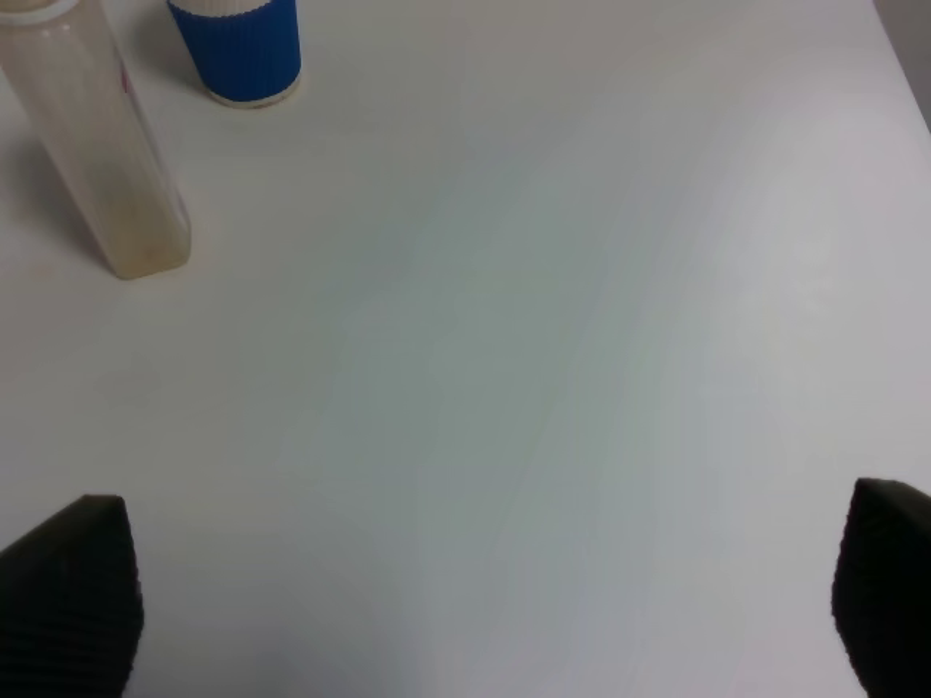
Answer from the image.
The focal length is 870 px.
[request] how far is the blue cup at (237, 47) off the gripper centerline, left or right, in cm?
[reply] 12.0 centimetres to the left
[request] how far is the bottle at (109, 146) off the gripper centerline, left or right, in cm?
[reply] 14.5 centimetres to the left
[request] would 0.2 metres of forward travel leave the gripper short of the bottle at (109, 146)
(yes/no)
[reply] Yes
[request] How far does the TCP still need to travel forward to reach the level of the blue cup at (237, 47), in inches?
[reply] 15.2 inches
